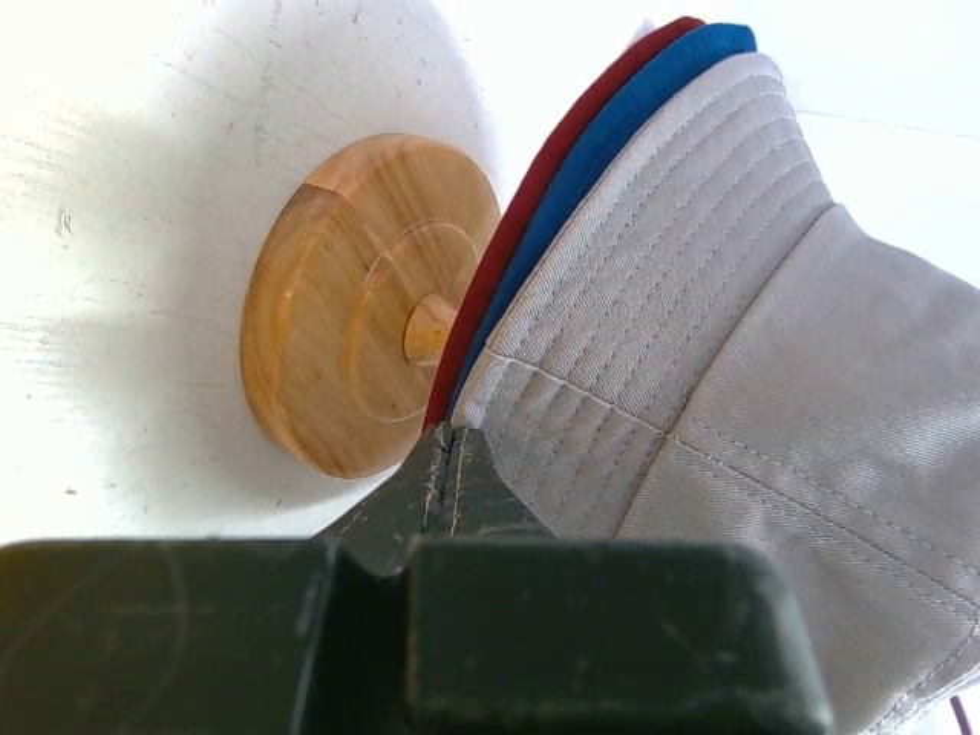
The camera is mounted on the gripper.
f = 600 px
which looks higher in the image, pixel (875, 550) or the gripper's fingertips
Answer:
The gripper's fingertips.
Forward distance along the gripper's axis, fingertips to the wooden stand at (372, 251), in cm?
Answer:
10 centimeters.
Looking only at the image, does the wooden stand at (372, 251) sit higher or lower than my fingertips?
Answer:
Higher.
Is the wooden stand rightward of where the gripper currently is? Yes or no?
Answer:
No.
